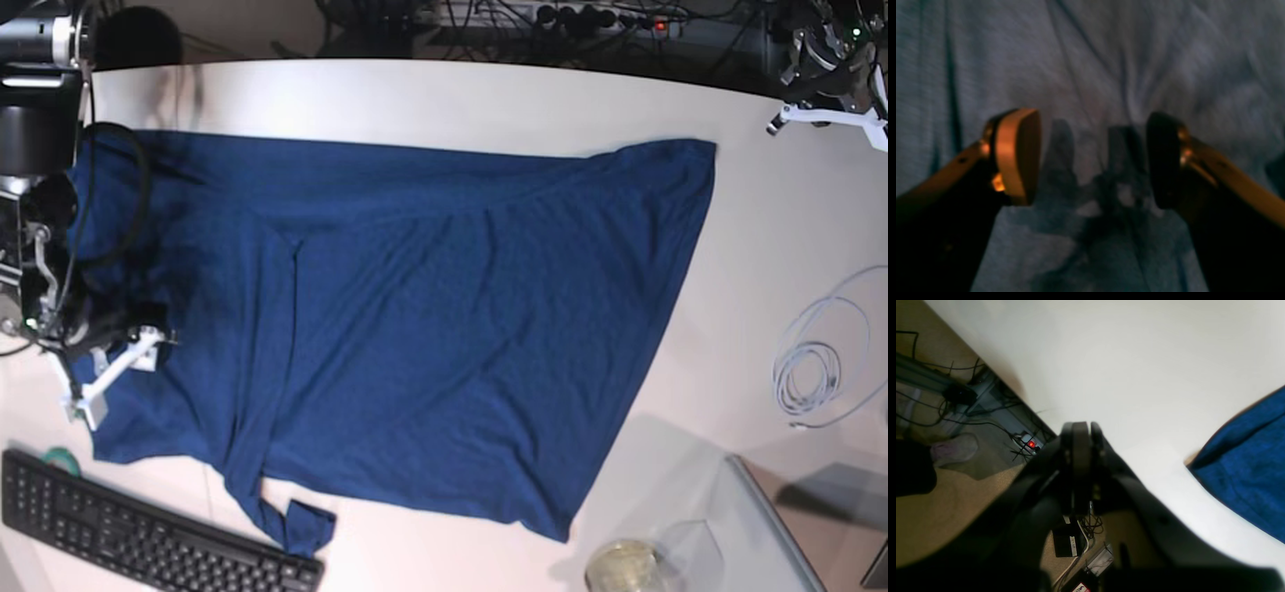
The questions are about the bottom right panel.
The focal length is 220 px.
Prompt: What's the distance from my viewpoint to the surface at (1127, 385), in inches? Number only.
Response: 7.1

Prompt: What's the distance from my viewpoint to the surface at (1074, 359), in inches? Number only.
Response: 7.1

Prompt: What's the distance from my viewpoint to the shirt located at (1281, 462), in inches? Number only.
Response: 7.3

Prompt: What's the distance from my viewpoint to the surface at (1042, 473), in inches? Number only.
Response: 3.0

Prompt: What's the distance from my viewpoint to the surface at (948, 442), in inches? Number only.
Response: 32.2

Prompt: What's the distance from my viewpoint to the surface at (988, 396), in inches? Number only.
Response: 32.5

